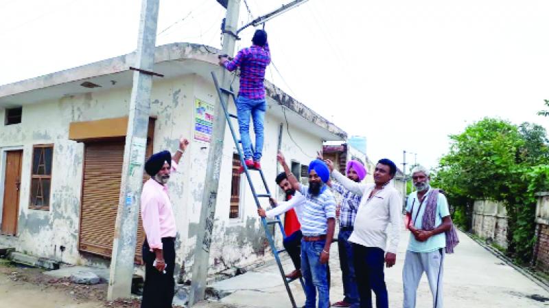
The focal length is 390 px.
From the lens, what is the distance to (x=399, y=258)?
8.77 metres

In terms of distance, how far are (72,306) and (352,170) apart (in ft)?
12.1

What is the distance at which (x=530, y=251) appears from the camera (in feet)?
29.5

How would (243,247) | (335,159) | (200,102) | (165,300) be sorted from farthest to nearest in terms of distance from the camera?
(335,159) > (243,247) > (200,102) > (165,300)

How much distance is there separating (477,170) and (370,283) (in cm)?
963

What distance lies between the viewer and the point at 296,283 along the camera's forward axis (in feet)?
18.8

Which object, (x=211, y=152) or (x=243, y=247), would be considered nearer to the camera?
(x=211, y=152)

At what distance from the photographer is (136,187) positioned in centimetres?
475

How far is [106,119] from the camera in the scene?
242 inches

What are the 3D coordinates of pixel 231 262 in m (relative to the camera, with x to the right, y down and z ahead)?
(-0.72, 1.82, 6.52)

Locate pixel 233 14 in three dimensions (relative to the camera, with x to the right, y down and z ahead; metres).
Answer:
(-0.49, -1.69, 4.71)

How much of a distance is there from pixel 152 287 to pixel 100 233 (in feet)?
12.1

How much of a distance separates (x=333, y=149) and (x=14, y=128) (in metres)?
8.52

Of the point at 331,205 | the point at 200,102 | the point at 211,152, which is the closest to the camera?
the point at 331,205

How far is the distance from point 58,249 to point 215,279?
3.20 m

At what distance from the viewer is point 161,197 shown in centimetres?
315

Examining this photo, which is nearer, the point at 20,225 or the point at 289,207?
the point at 289,207

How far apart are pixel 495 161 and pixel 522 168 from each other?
3.51 feet

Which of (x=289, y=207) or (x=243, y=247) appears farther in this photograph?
(x=243, y=247)

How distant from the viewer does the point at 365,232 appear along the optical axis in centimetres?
352

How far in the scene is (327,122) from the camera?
31.3 feet

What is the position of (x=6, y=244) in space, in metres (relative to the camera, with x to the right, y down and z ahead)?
(-5.54, 1.86, 8.05)

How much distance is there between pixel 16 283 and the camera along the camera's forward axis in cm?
581
